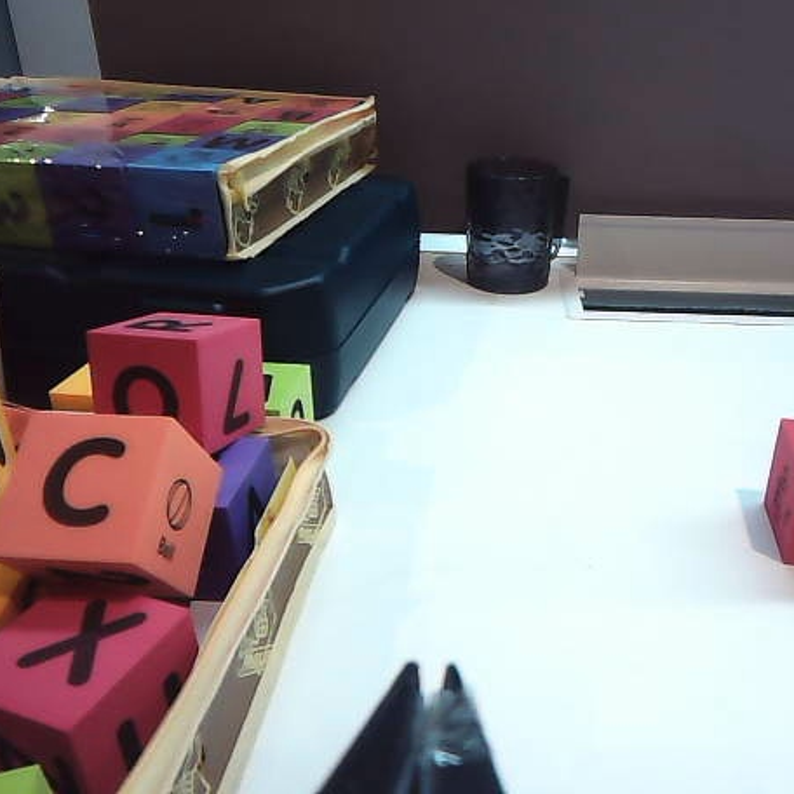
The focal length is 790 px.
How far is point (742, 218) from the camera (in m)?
0.736
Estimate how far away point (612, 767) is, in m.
0.271
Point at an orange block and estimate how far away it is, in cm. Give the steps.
Pixel: (105, 505)
Edge pixels: (87, 581), (125, 416)
Apparent size = √((125 - 87)² + (581 - 416)²) = 169 px
True size ≈ 5.5 cm
Distance = focal length · true size / apparent size = 790 · 5.5 / 169 = 25.7 cm
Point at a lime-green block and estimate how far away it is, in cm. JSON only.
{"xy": [288, 380], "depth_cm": 41.1}
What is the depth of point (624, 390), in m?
0.520
